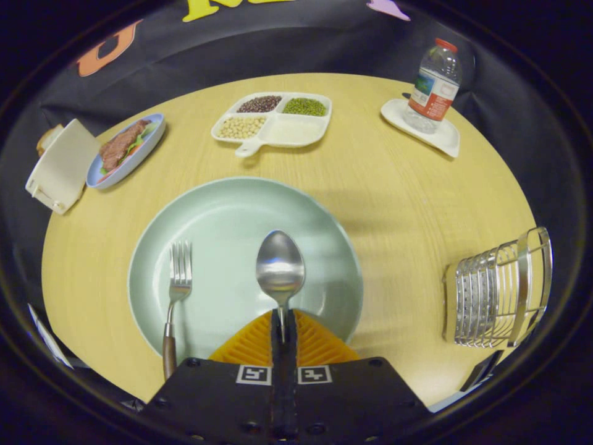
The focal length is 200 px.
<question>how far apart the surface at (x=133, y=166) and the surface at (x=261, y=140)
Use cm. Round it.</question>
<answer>Close to 22 cm.</answer>
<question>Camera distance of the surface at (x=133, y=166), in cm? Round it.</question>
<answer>About 23 cm from the camera.</answer>
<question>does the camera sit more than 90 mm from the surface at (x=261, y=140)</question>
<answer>yes</answer>
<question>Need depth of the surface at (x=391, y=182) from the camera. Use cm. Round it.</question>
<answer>Its depth is about 20 cm.</answer>
